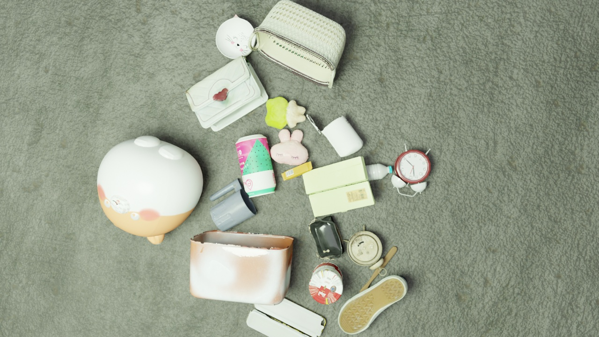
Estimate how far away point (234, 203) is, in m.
1.175
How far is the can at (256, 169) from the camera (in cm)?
119.8
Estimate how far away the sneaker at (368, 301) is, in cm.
117.1
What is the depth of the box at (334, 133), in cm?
118.2
